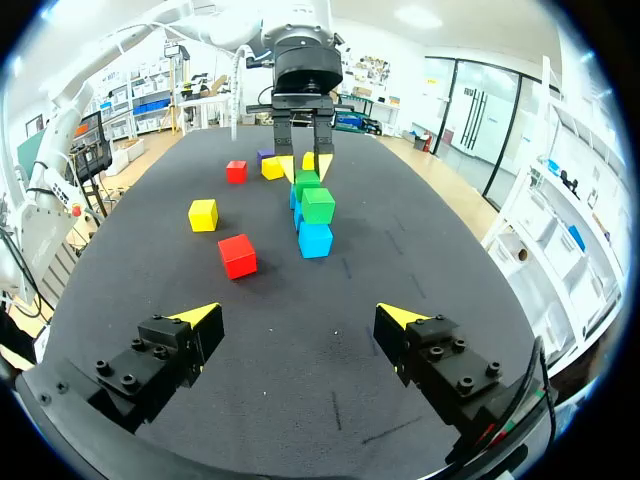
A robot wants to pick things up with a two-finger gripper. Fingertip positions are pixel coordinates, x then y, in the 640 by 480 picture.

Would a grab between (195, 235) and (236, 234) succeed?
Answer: No

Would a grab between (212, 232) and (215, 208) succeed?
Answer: Yes

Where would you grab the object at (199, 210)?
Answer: [[187, 221], [223, 220]]

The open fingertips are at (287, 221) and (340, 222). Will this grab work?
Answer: Yes

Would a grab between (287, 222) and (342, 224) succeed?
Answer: Yes

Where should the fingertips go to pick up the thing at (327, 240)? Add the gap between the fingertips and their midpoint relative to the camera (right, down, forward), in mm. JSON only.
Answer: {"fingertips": [[290, 224], [338, 222]], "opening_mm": 56, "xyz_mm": [11, -10, 240]}

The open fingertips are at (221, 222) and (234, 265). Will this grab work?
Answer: No

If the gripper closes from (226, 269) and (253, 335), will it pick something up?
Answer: No

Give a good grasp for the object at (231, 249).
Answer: [[214, 270], [261, 254]]

